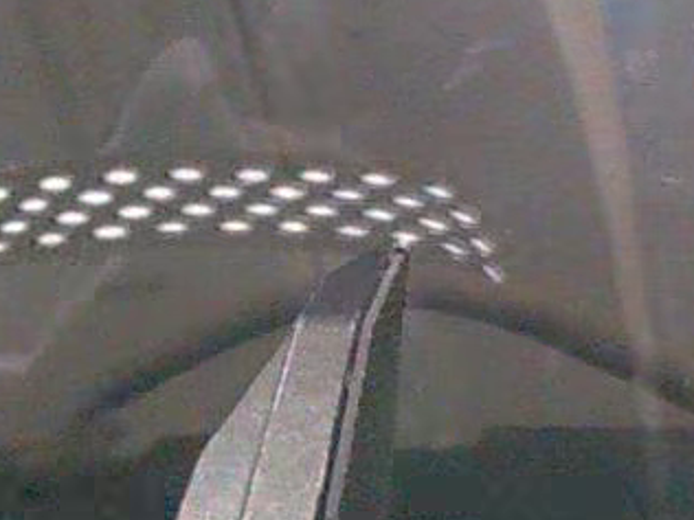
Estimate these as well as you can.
Is distance camera to the spot at x=88, y=123 smaller than 0.5 m?
A) Yes B) No
=> A
Tell me how far into the scene the spot at x=86, y=134 sits, measured from the camera.
A) 1.43 m B) 0.69 m C) 0.33 m
=> C
how far away is the spot at x=424, y=139 from the camera in this shot
A) 0.14 m B) 0.29 m
=> B
Estimate the real-world distance between the spot at x=424, y=139 and the spot at x=398, y=145.
=> 0.01 m
